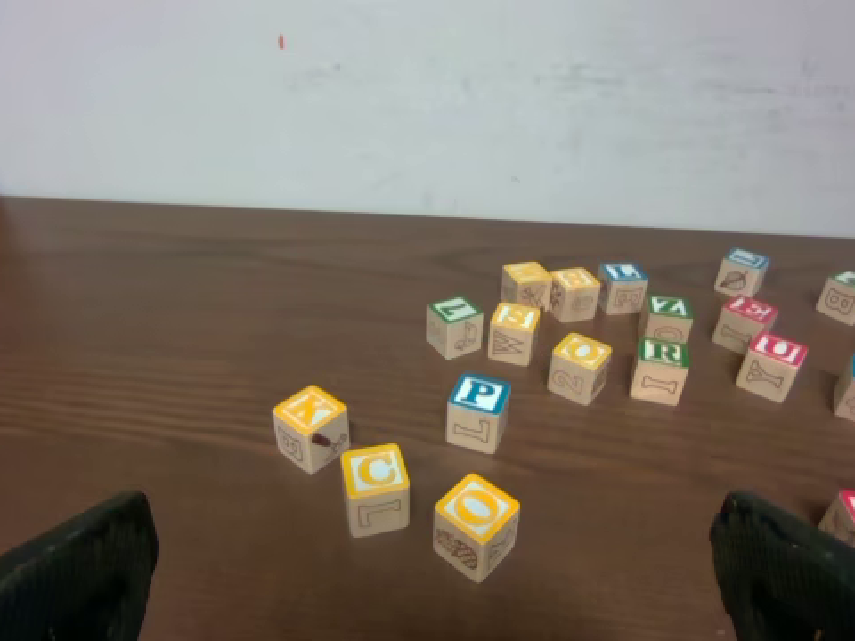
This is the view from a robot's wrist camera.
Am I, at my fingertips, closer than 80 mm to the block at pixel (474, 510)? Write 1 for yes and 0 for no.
0
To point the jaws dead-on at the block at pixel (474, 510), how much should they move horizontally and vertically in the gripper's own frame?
21 mm to the right; 120 mm down
